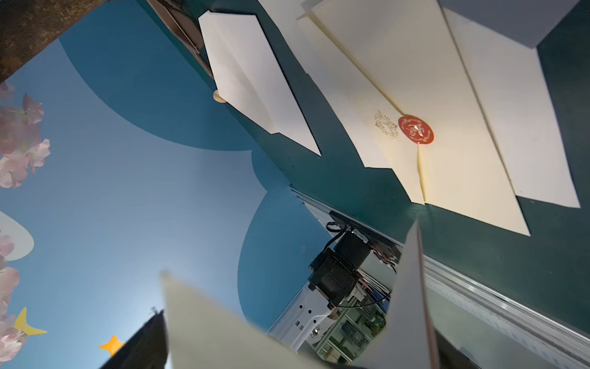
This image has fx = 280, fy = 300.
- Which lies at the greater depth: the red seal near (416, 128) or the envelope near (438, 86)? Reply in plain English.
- Of the red seal near (416, 128) and the envelope near (438, 86), the one sitting further away is the red seal.
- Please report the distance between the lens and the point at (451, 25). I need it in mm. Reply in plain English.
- The estimated depth of the point at (451, 25) from the camera is 148 mm.
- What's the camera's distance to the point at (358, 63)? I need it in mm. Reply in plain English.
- The point at (358, 63) appears at a camera distance of 216 mm.
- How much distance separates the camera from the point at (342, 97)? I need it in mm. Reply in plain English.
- The distance between the lens and the point at (342, 97) is 268 mm.
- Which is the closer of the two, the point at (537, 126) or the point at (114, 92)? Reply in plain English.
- Looking at the point at (537, 126) and the point at (114, 92), the camera sits closer to the point at (537, 126).
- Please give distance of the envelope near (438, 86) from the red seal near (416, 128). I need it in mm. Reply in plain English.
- distance from the envelope near (438, 86) to the red seal near (416, 128) is roughly 48 mm
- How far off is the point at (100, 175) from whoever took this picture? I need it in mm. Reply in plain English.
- The distance from the camera to the point at (100, 175) comes out to 630 mm.
